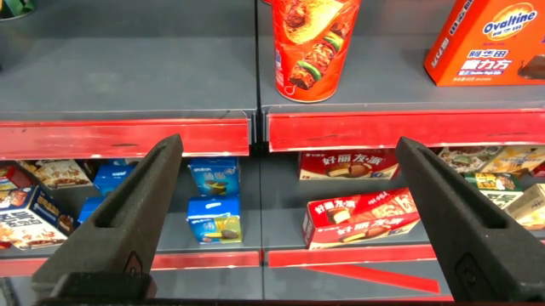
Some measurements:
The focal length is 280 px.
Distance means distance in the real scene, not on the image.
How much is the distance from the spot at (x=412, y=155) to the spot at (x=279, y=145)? Around 7.1 inches.
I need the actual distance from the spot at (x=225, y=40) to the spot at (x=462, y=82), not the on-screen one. Around 10.7 inches.
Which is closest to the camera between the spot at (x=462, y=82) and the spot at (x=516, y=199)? The spot at (x=462, y=82).
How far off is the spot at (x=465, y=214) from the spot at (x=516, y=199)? Around 23.6 inches.
